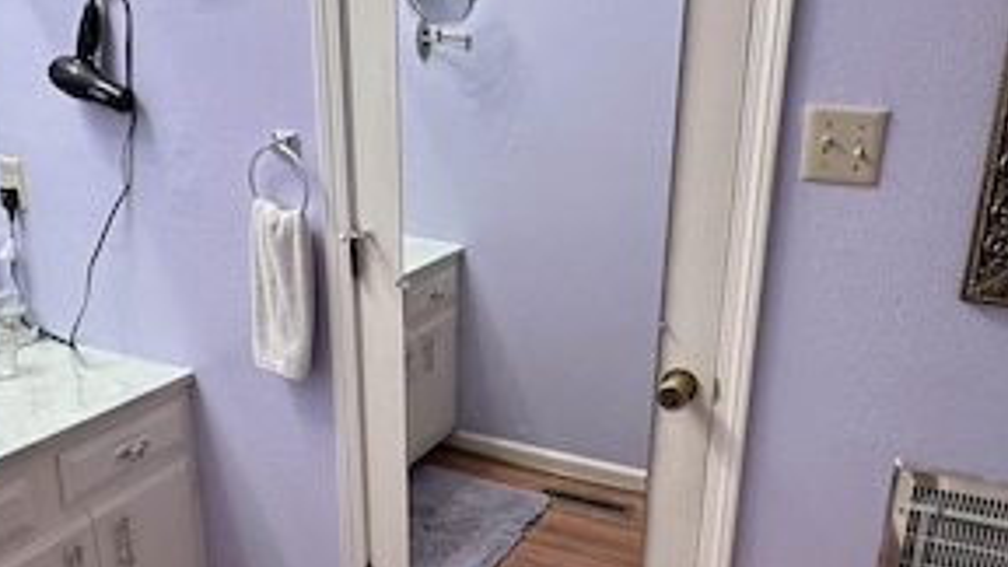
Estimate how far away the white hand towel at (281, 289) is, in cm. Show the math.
Edge pixels: (280, 205), (283, 379)
Physical size ≈ 34.0 cm
Size in the image = sqrt((283 - 280)^2 + (379 - 205)^2) = 174 px
Focal length ≈ 890 px
Distance from the camera = focal length * physical size / size in the image = 890 * 34.0 / 174 = 173.9 cm
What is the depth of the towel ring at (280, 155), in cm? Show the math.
Edge pixels: (280, 128), (280, 202)
Physical size ≈ 14.1 cm
Size in the image = 202 - 128 = 74 px
Distance from the camera = focal length * physical size / size in the image = 890 * 14.1 / 74 = 169.6 cm
